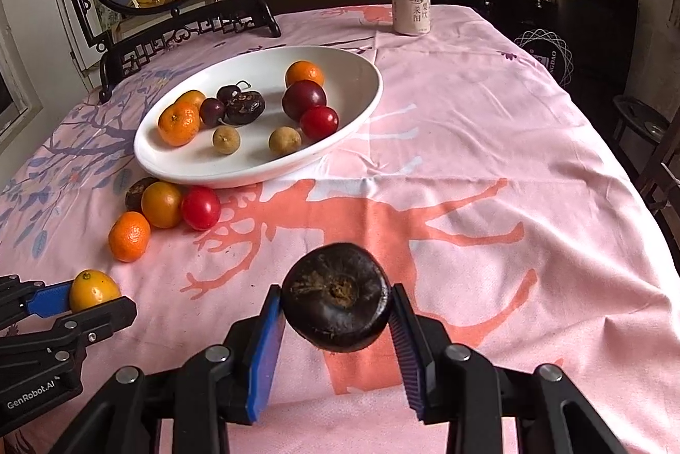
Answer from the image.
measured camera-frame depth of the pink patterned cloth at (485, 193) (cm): 21.2
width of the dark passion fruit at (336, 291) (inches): 1.6
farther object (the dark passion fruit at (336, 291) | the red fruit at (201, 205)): red fruit
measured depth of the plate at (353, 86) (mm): 307
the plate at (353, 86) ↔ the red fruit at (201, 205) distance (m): 0.193
